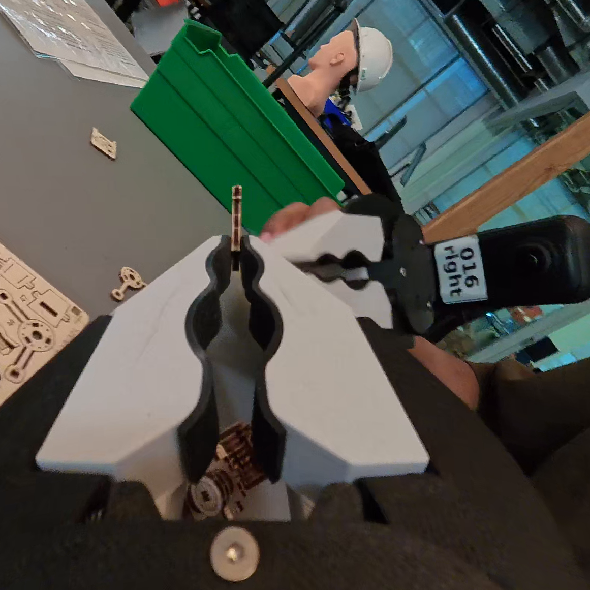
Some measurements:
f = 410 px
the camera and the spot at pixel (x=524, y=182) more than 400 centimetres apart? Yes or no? no
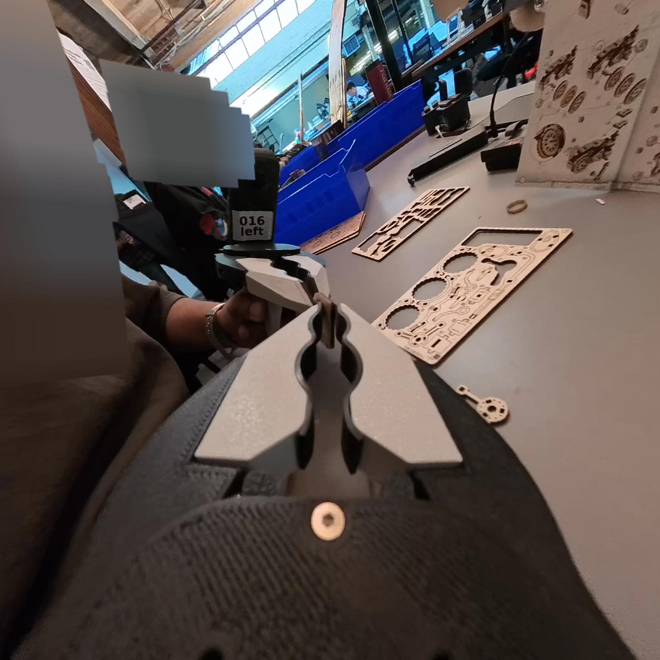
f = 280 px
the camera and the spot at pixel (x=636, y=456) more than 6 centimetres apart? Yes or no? yes
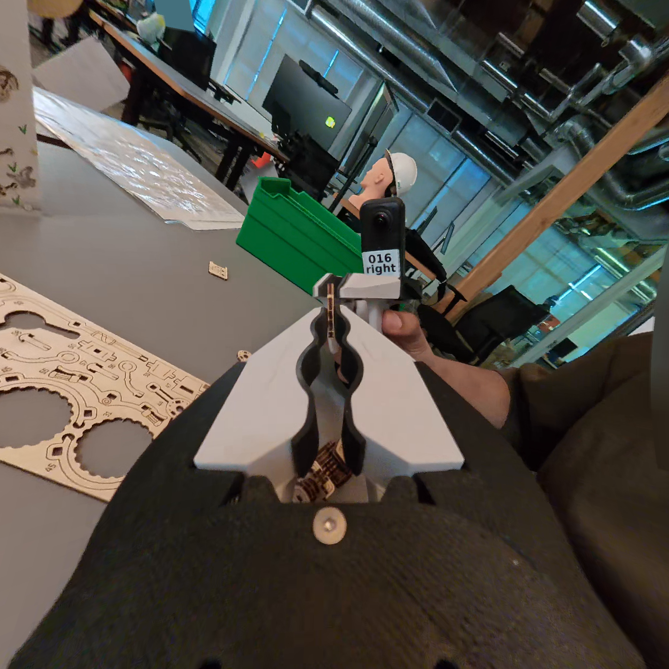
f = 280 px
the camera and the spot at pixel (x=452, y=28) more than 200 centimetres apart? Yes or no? yes
